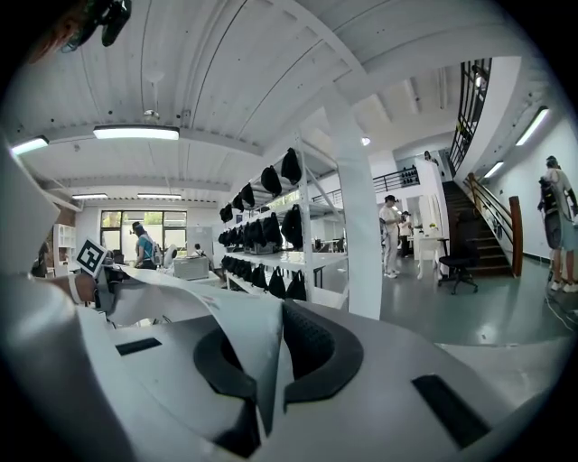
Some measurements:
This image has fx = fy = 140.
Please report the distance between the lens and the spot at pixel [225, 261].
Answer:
2.1 m
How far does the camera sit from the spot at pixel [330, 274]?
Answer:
3.2 m
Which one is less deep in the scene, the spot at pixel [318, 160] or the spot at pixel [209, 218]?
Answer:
the spot at pixel [318, 160]
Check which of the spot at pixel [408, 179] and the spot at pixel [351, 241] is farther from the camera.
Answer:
the spot at pixel [408, 179]
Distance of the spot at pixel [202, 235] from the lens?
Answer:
4.3 m
